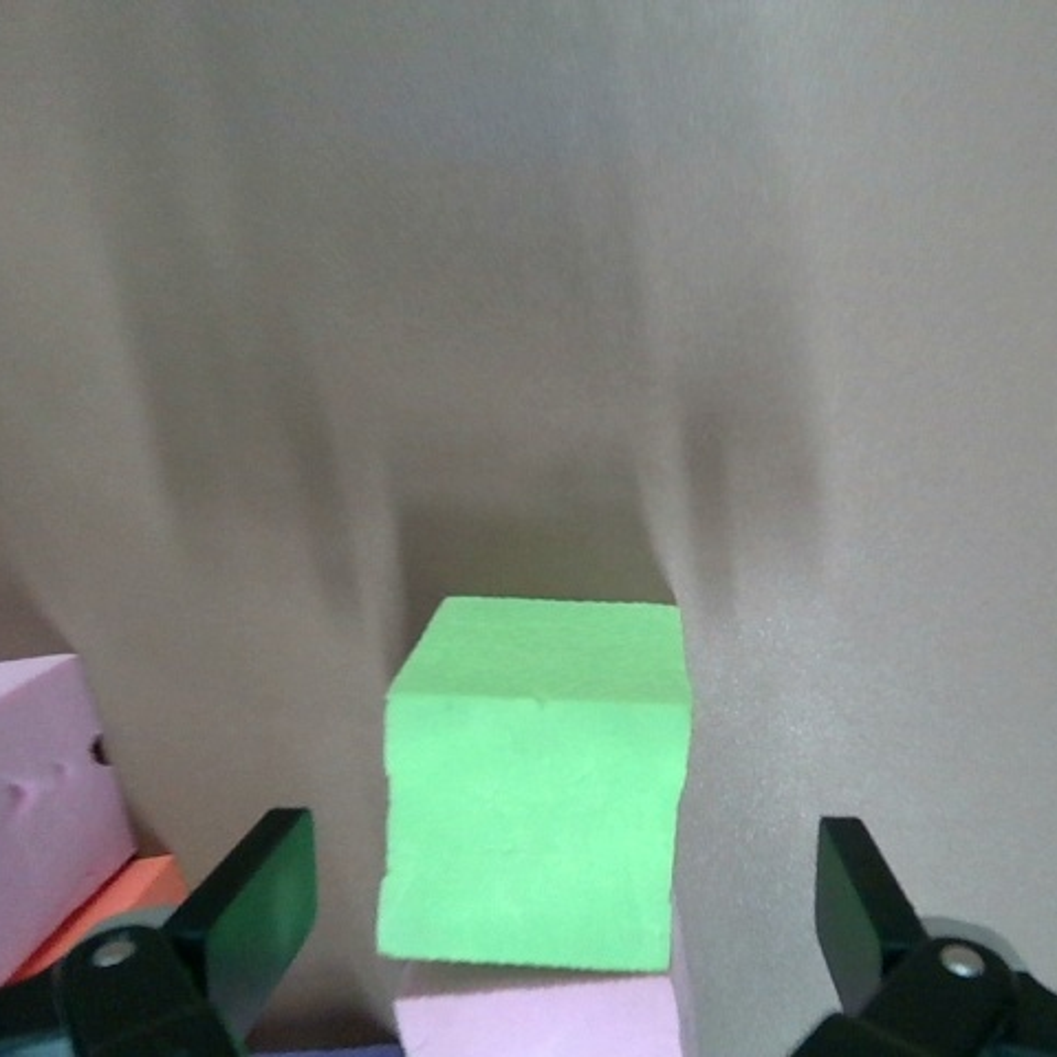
Give your best guess for how wide the green block at <538, 780> is. (Unit: inches) approx. 2.1 inches
How far into the scene is the pink block at <538, 1018>, counting from the camera, in inches? approx. 6.7 inches
Whats the length of the green block at <538, 780>
(Unit: inches) approx. 3.2 inches
Please determine how far apart the pink block at <538, 1018> and the green block at <538, 780> are. (Unit: inches) approx. 2.2 inches
